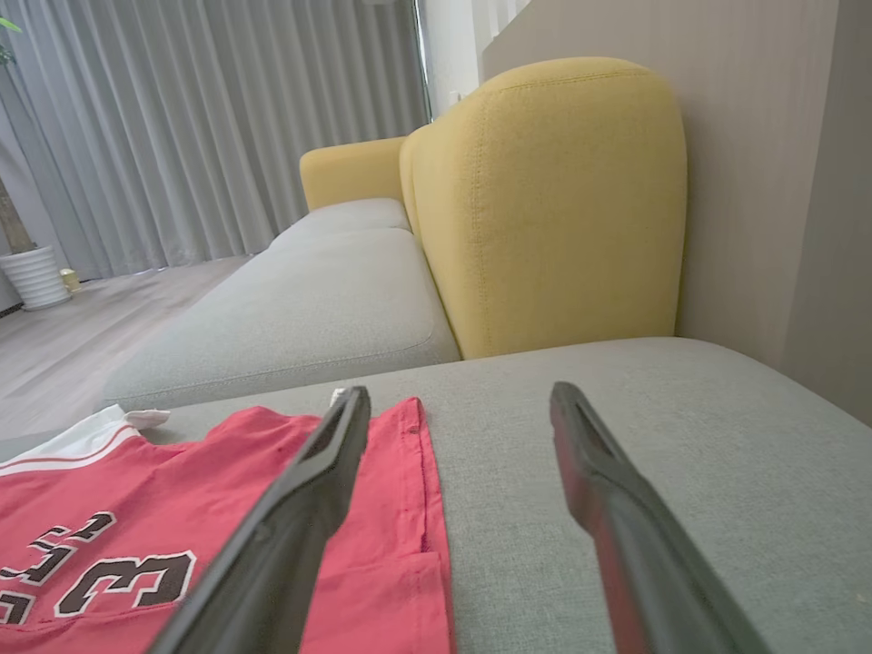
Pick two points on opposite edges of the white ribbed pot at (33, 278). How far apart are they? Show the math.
Physical size ≈ 28.9 cm
Edge pixels: (13, 286), (57, 269)
Size in the image = √((57 − 13)² + (286 − 269)²) = 47 px
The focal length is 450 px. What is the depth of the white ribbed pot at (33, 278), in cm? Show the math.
Distance from the camera = focal length × physical size / size in the image = 450 × 28.9 / 47 = 276.7 cm
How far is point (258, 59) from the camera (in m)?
3.168
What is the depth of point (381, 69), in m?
3.310
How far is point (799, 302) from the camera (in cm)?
47.9
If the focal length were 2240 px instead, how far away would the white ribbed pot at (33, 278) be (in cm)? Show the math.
Distance from the camera = focal length × physical size / size in the image = 2240 × 28.9 / 47 = 1377.4 cm
